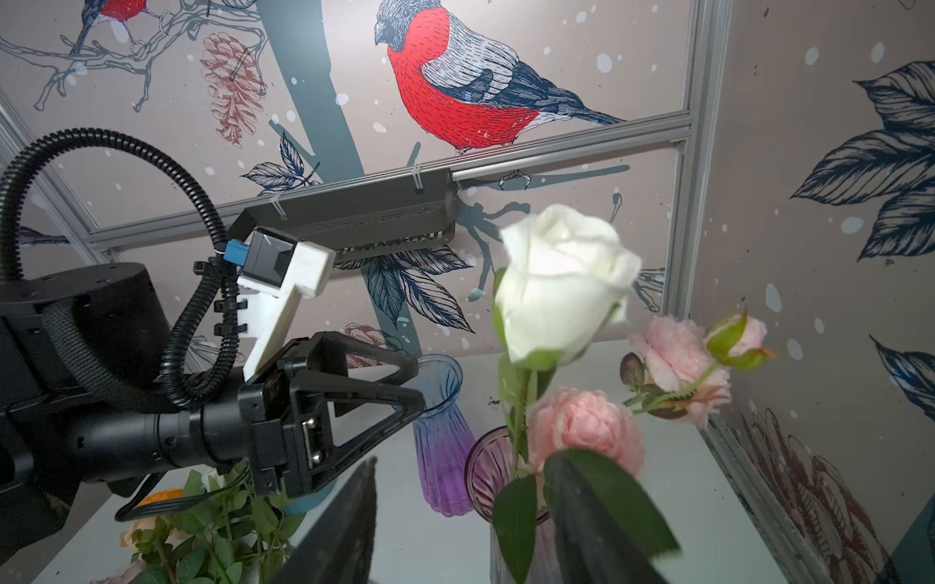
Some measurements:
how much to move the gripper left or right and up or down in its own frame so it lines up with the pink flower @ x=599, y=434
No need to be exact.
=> right 84 millimeters, then down 79 millimeters
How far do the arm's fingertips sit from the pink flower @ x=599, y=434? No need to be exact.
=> 140 millimeters
